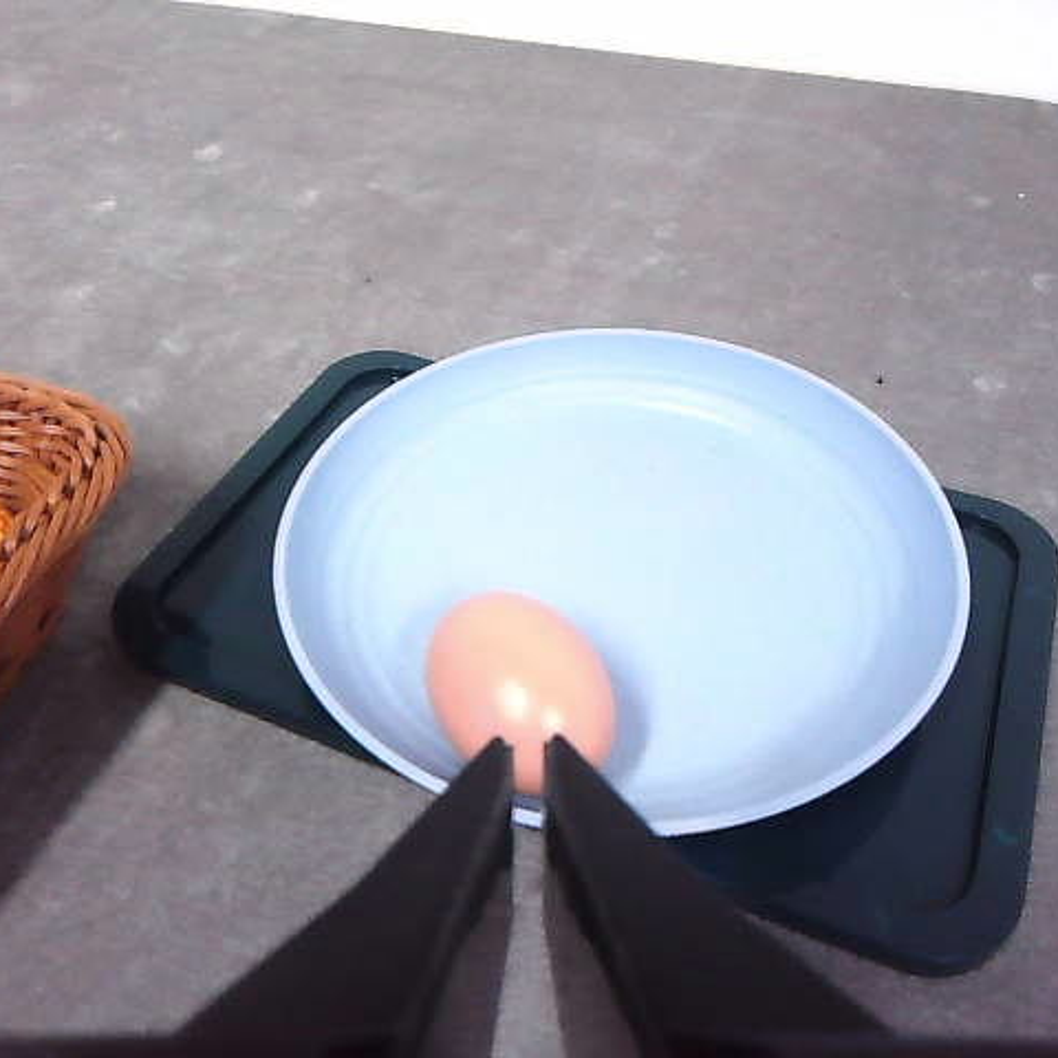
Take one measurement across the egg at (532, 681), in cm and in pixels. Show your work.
Real size ≈ 4.2 cm
Edge pixels: (441, 724), (595, 653)
Apparent size = sqrt((595 - 441)^2 + (724 - 653)^2) = 170 px
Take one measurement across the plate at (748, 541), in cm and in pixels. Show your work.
Real size ≈ 19.2 cm
Edge pixels: (286, 510), (961, 639)
Apparent size = sqrt((961 - 286)^2 + (639 - 510)^2) = 687 px
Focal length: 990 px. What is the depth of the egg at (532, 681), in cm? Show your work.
Distance from the camera = focal length * real size / apparent size = 990 * 4.2 / 170 = 24.5 cm
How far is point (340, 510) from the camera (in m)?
0.31
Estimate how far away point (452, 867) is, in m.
0.09
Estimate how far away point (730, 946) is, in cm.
7.6
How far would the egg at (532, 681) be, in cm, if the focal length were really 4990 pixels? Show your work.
Distance from the camera = focal length * real size / apparent size = 4990 * 4.2 / 170 = 123.3 cm
